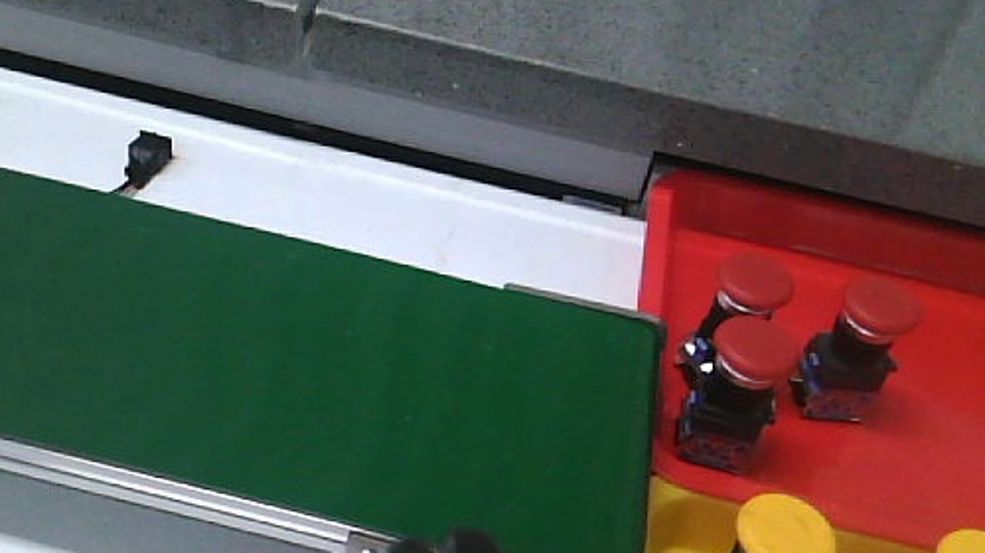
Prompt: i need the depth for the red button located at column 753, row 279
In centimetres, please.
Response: 47.2 centimetres

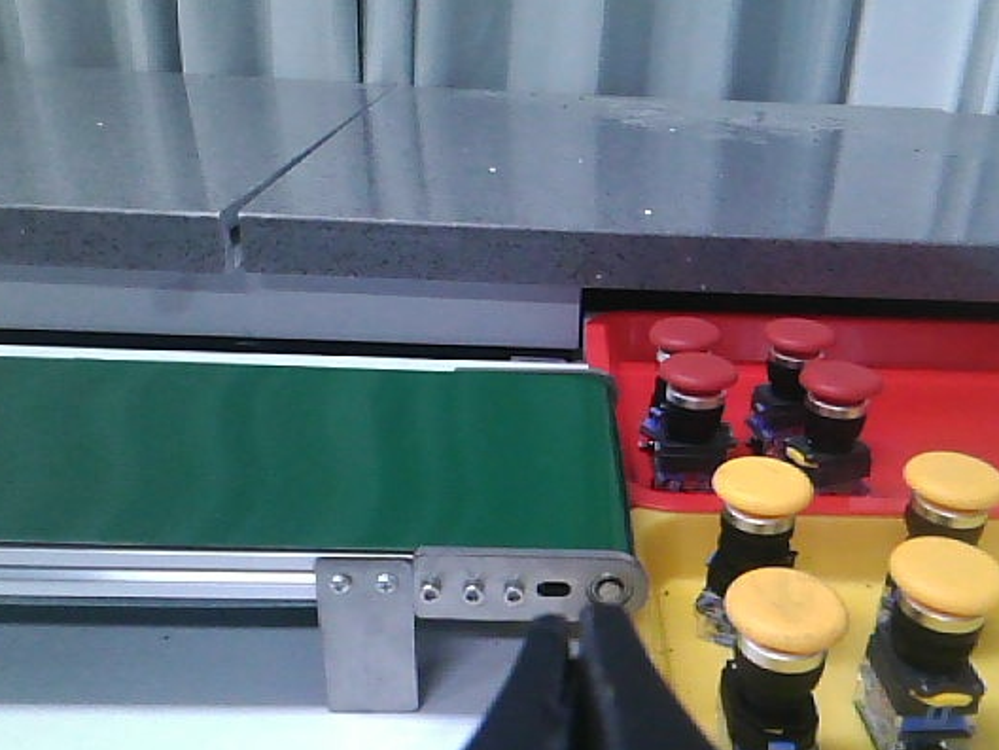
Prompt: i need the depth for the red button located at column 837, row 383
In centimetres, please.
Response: 43.8 centimetres

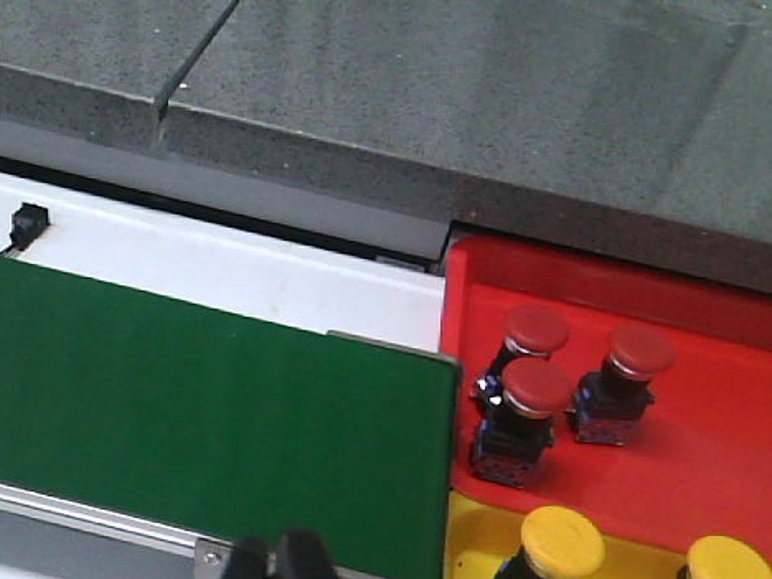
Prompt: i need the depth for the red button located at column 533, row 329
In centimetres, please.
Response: 47.2 centimetres

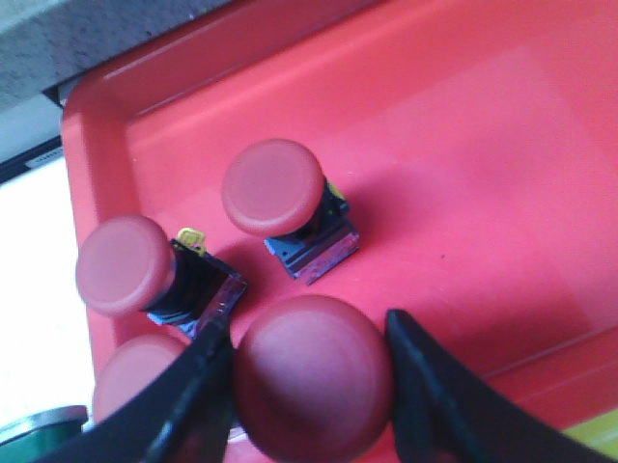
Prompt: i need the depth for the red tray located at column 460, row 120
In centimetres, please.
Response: 24.6 centimetres

